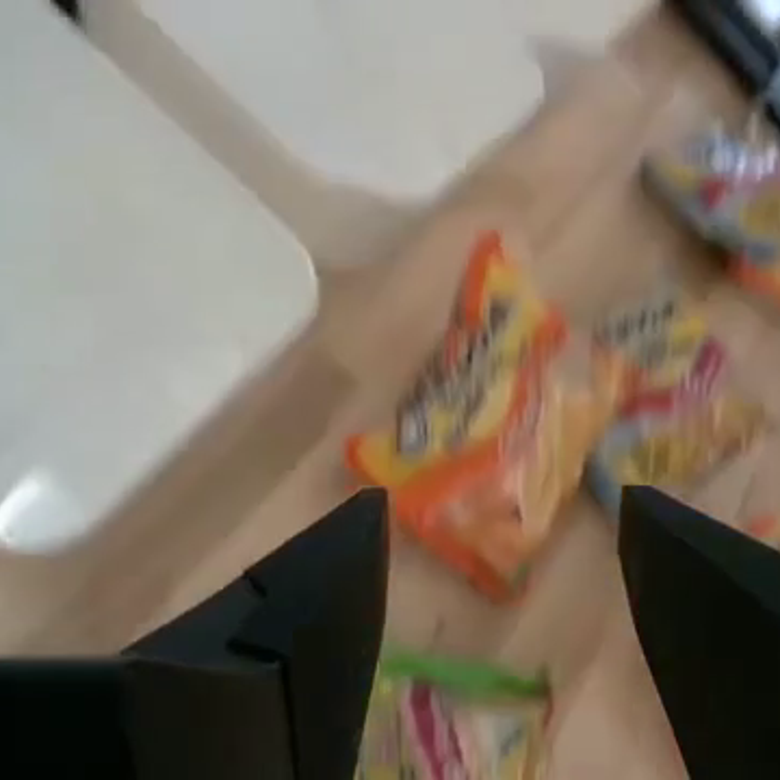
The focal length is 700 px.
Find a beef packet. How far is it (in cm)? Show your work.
Pixel: (505, 410)
Opposite edges: (419, 539), (561, 319)
Apparent span = sqrt((561 - 419)^2 + (539 - 319)^2) = 262 px
Real span ≈ 12.4 cm
Depth = focal length * real span / apparent span = 700 * 12.4 / 262 = 33.1 cm
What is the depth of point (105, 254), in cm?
25.8
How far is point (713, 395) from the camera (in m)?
0.400
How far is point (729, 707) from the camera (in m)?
0.074
